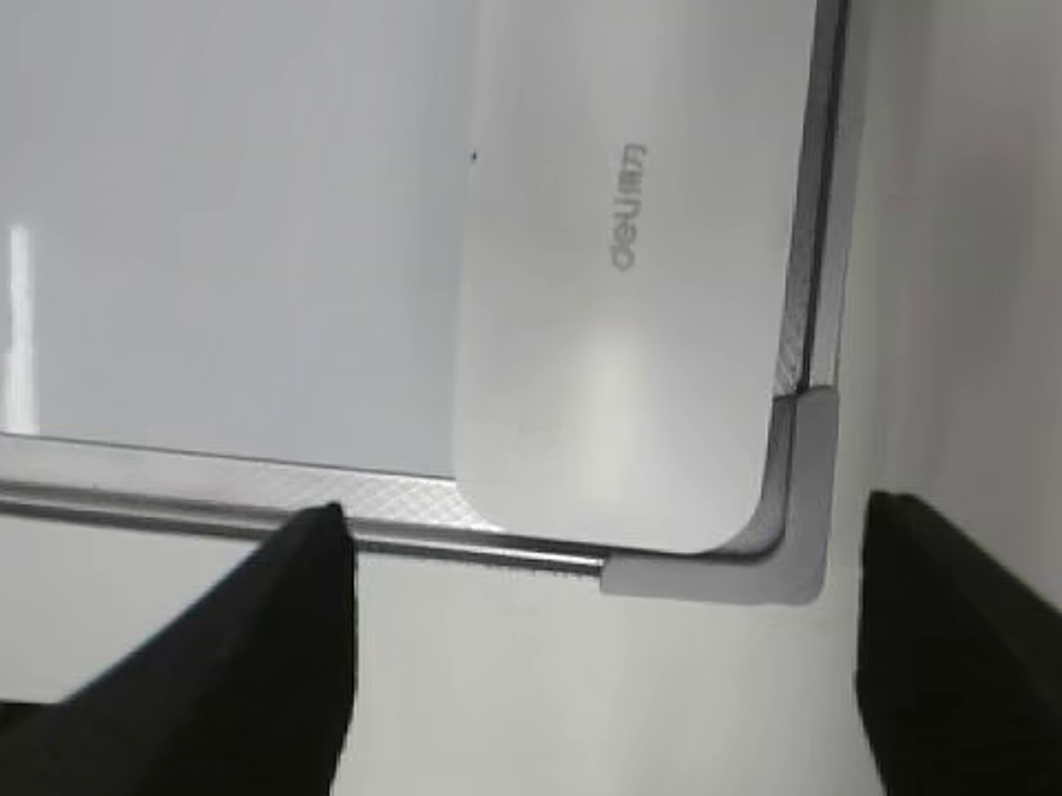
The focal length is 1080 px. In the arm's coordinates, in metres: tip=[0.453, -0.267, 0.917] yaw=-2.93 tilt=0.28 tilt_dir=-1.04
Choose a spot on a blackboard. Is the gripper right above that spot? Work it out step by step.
Blackboard: at (189, 169)
Spot straight below the gripper: (636, 400)
Error right in the picture ≈ -0.100 m
Error up in the picture ≈ 0.046 m
Picture right, in the arm's axes = (cos(yaw), sin(yaw)) = (cos(-2.93), sin(-2.93)) = (-0.978, -0.210)
Picture up, in the arm's axes = (-sin(yaw), cos(yaw)) = (0.210, -0.978)
Move = error right × picture right + error up × picture up = -0.100 × (-0.978, -0.210) + 0.046 × (0.210, -0.978) = (0.107, -0.024) m
New position = tip + move = (0.453, -0.267) + (0.107, -0.024) = (0.560, -0.291) m
Distance to move = √(0.107² + (-0.024)²) = 0.110 m
Lined up (within 0.02 m)? 0.110 ≥ 0.02, so no
